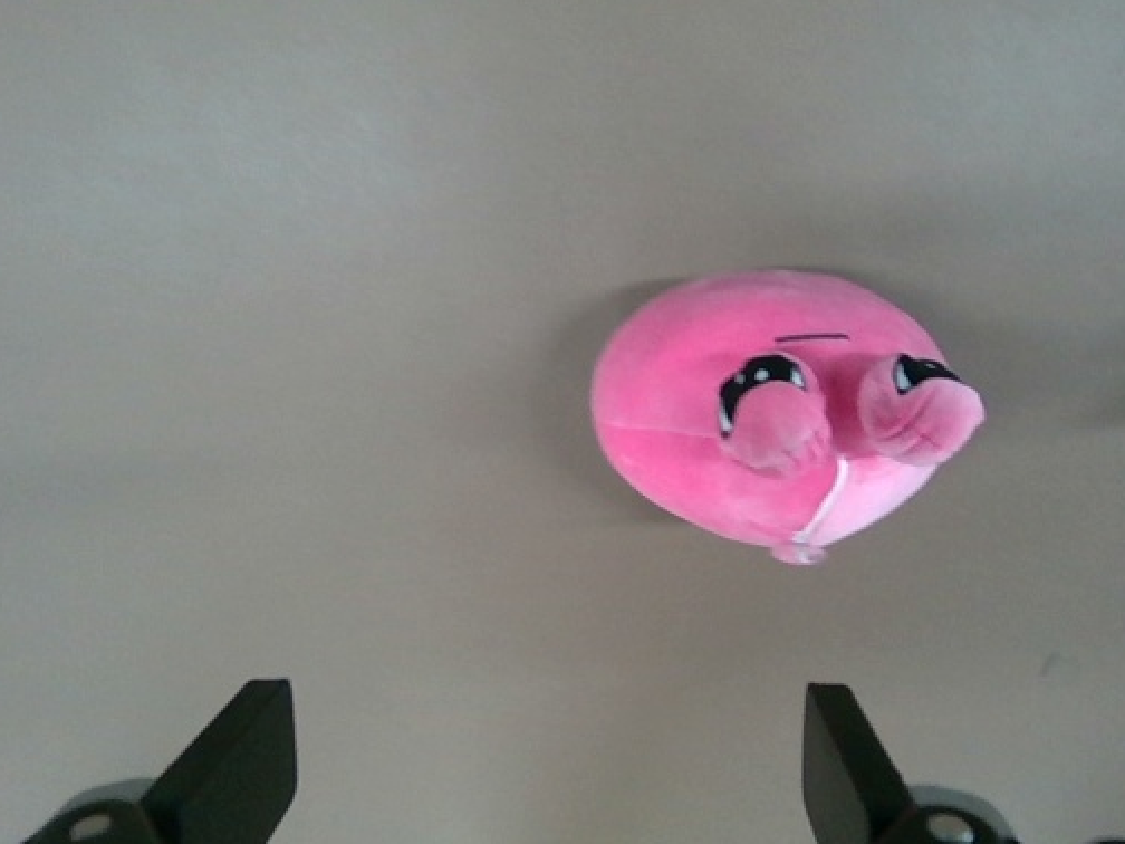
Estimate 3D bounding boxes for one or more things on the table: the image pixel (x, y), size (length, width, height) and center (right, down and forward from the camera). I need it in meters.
pink plush toy: [791, 414]; [0.157, 0.139, 0.201]; [0.100, -0.011, 0.438] m

